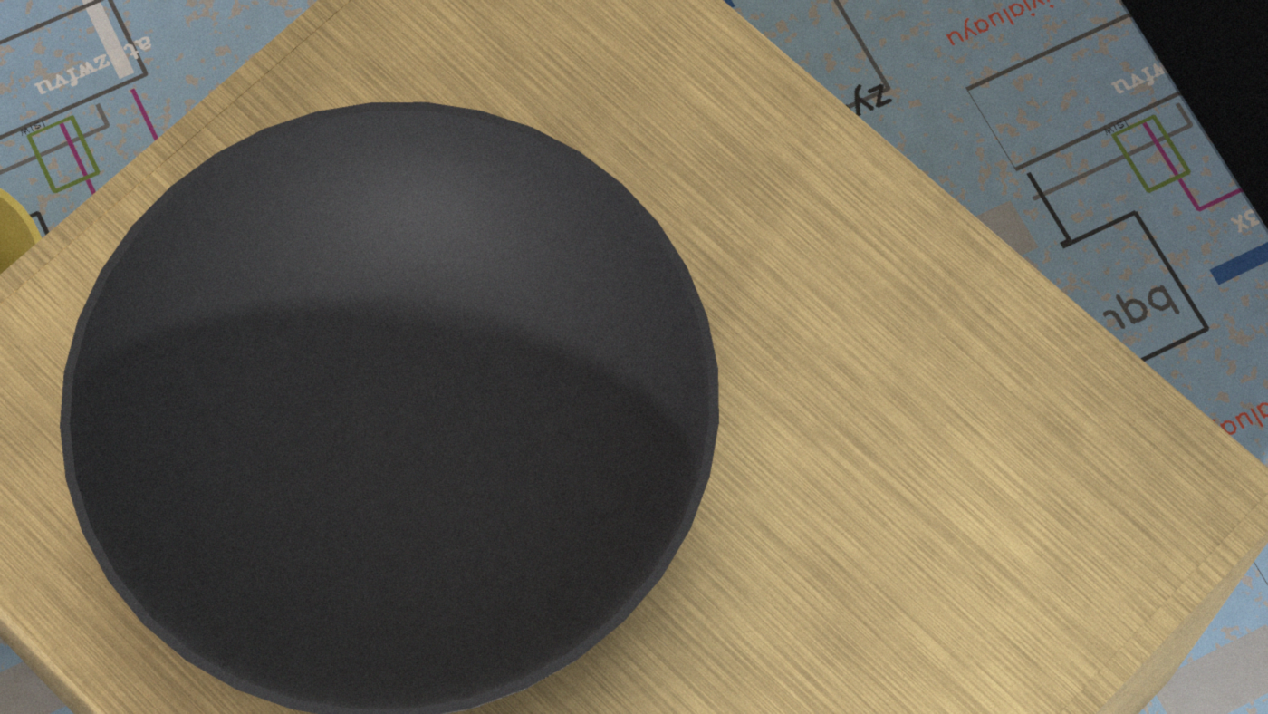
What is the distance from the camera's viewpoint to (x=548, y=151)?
85.0 centimetres

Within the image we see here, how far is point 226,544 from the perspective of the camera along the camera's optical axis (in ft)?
2.802

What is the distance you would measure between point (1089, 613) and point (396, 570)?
0.717 ft

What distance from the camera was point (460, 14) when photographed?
936 millimetres

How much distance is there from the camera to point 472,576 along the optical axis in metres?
0.858

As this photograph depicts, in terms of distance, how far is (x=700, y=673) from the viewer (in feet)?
2.792

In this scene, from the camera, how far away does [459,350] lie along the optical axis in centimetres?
88.6

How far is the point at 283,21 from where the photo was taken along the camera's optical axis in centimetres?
119.9

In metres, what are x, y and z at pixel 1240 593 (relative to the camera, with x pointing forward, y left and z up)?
(1.103, -0.245, -0.095)

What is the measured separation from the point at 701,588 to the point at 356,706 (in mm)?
123

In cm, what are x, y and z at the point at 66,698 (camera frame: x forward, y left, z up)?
(101.3, 21.1, -12.7)

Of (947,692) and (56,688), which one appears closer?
(947,692)

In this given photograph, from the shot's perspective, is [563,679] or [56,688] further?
[56,688]

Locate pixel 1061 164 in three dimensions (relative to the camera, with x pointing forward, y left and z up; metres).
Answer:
(1.173, -0.184, 0.083)

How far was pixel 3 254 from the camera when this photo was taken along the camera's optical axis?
110.3 cm

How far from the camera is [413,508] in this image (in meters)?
0.867

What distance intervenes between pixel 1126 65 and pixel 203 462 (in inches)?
19.93

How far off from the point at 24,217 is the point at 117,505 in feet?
0.849

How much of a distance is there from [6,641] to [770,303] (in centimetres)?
36.1

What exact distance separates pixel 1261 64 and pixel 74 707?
2.150ft
